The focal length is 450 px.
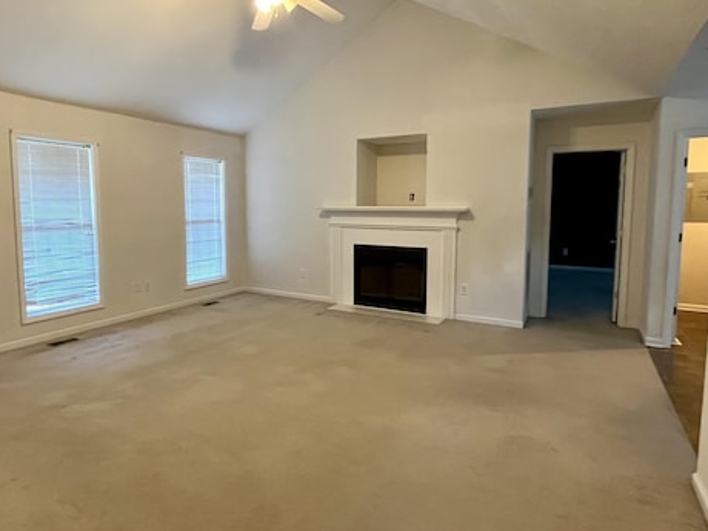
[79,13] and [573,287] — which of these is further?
[573,287]

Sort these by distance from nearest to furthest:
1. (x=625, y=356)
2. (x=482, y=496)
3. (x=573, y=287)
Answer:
1. (x=482, y=496)
2. (x=625, y=356)
3. (x=573, y=287)

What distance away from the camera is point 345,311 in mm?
5610

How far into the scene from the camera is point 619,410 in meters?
3.09

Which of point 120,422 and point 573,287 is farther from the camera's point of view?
point 573,287

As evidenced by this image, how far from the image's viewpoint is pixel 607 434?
2762mm

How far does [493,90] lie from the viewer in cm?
483

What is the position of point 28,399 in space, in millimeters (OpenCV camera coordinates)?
(-2257, 923, 2968)

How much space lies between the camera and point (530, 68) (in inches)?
183

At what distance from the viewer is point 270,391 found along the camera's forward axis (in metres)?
3.21

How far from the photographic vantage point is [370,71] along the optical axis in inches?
214

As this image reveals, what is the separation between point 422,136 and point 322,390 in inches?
135

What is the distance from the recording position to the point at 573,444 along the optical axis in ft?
8.68

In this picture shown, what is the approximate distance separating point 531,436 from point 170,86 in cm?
467

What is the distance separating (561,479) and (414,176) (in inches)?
169

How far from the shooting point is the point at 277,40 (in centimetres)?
479

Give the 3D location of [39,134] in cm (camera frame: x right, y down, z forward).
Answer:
(-304, -126, 402)

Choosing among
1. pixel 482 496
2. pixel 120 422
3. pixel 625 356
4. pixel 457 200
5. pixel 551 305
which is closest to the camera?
pixel 482 496

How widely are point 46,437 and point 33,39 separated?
10.0 feet

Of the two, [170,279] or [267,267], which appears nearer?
[170,279]

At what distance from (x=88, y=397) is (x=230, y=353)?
47.9 inches

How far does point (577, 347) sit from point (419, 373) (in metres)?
1.72

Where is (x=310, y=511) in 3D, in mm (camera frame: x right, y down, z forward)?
(-201, 1078, 2006)
